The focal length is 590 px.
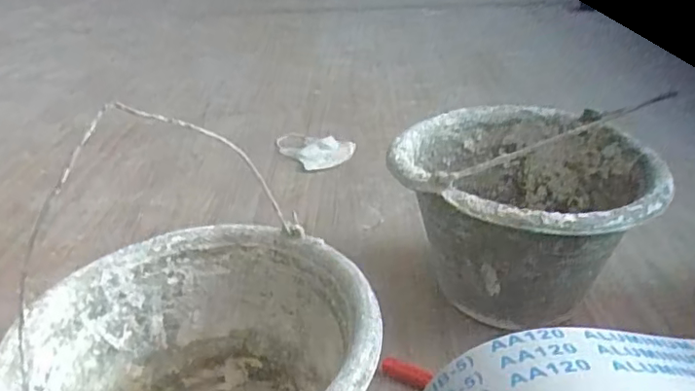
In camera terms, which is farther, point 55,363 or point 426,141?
point 426,141

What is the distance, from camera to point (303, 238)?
0.477 meters

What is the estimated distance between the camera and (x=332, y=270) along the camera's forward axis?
44.8 cm

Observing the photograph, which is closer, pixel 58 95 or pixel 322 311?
pixel 322 311

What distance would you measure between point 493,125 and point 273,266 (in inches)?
13.05

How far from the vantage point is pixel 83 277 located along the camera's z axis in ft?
1.508

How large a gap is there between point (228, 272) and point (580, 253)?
307 mm

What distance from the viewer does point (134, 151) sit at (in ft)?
3.492

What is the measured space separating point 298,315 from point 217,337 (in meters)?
0.086

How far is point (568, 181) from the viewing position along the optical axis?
0.666m

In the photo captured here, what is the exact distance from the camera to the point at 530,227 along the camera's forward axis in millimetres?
467

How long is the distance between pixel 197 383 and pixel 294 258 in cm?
15.3

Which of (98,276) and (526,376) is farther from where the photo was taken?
(98,276)

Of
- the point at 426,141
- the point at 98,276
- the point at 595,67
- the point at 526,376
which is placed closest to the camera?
the point at 526,376

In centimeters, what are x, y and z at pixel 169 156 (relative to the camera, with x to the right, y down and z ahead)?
(-31.7, -7.0, 104.9)

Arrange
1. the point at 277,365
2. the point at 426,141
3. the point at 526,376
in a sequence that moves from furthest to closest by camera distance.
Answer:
the point at 426,141 > the point at 277,365 > the point at 526,376

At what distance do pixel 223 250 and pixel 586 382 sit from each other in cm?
30.1

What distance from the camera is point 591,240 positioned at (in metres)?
0.503

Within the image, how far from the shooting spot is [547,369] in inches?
13.82

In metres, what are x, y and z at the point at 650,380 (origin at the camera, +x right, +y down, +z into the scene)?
(0.177, 0.108, 0.343)

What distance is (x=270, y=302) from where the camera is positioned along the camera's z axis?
1.664 ft

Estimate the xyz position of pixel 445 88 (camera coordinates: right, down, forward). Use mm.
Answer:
(218, -239, 1306)

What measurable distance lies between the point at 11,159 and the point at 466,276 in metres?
0.854
